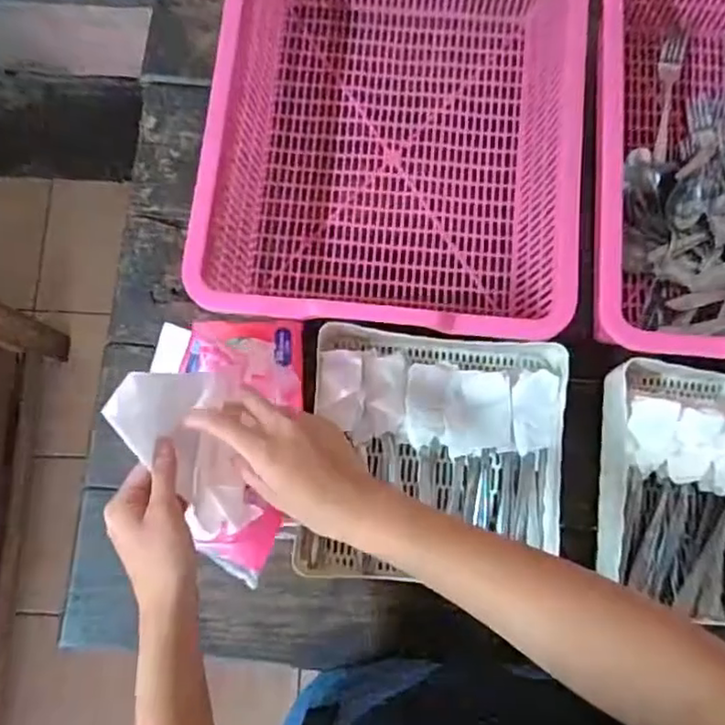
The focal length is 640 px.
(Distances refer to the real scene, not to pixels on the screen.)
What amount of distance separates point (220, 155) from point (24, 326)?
0.772 meters

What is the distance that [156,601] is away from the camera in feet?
1.313

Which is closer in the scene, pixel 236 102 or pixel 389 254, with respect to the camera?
pixel 236 102

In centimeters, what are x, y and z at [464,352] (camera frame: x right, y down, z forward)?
(8.9, -0.8, 56.2)

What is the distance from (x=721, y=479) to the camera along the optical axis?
0.525 meters

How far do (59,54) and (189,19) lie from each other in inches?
37.59

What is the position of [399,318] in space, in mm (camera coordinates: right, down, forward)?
(29, -34, 498)

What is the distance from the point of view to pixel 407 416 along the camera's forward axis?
56.9 cm

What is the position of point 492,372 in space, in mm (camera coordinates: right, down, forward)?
(111, 8, 551)

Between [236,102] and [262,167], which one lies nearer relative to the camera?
[236,102]

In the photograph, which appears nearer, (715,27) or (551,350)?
(551,350)

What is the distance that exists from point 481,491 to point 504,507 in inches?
0.94

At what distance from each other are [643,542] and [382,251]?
0.348 m

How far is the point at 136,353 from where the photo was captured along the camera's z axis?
593 millimetres

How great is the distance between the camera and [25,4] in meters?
1.323

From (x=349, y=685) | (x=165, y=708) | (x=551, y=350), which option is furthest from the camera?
(x=551, y=350)

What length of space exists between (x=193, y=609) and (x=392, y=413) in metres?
0.230

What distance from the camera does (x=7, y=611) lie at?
1.151 meters

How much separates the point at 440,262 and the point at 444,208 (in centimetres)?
5.4

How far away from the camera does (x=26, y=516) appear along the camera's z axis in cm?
118.9

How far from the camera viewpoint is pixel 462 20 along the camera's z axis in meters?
0.613

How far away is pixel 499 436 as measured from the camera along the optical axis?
0.552 m

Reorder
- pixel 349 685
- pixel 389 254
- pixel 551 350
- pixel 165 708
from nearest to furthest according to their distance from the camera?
pixel 165 708, pixel 349 685, pixel 551 350, pixel 389 254
